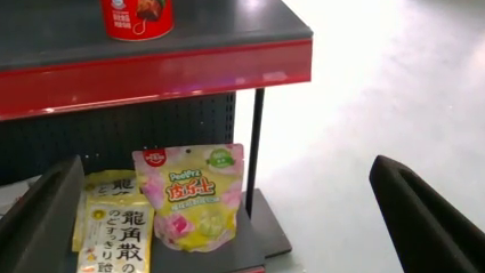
The move from the yellow bag near (113, 242) to the red can near (136, 5) in camera left/right, up/down and forward/back is 99mm right, 258mm up and 352mm back.
In the photo, the yellow bag near (113, 242) appears, relative to the pink-green bag near (192, 199), more to the left.
the depth move for the red can near (136, 5) to reach the pink-green bag near (192, 199), relative to the camera, is farther
